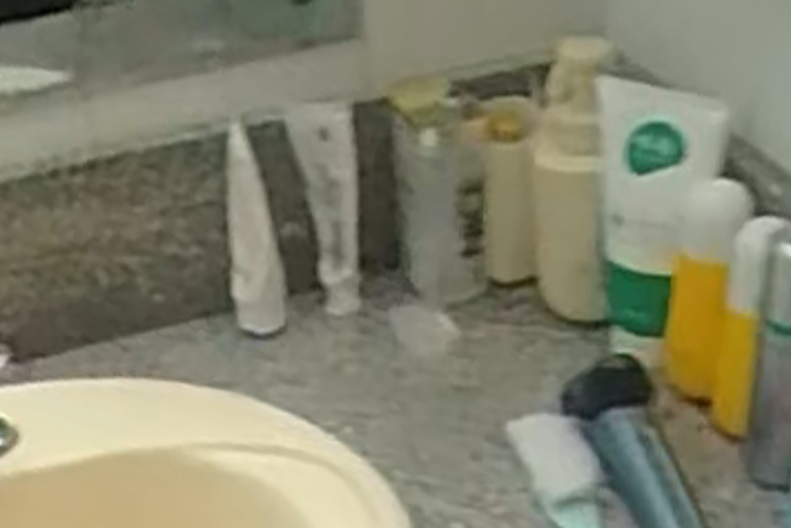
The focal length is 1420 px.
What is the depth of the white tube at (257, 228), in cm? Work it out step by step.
Endpoints: (241, 122), (256, 337)
Real size ≈ 15.5 cm
Size in the image = √((256 - 241)² + (337 - 122)²) = 216 px
Depth = focal length × real size / size in the image = 1420 × 15.5 / 216 = 101.9 cm
